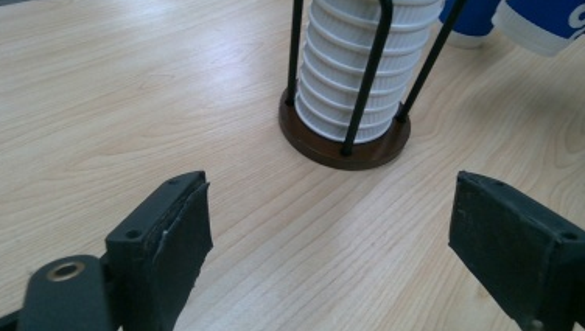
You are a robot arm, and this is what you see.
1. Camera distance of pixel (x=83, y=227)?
198 millimeters.
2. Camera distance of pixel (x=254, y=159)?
246 millimeters.
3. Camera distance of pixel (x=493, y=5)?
351 millimeters.
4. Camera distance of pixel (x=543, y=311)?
68 millimeters.
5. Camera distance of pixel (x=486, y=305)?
194 millimeters.
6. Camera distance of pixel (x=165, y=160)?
236 millimeters.
